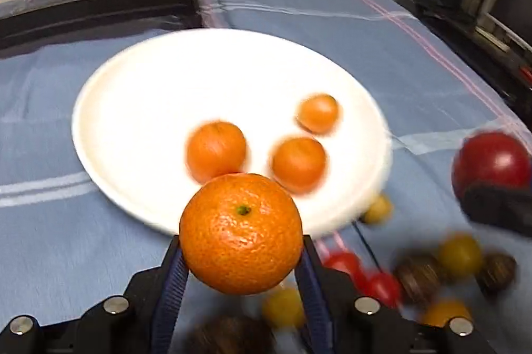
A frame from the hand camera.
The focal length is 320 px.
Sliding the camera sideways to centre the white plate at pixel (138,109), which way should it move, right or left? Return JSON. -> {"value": "left"}
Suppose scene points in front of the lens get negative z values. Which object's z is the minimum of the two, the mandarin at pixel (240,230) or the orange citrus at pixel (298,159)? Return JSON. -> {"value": "the orange citrus"}
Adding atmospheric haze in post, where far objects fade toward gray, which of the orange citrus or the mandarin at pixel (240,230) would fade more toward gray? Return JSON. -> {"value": "the orange citrus"}
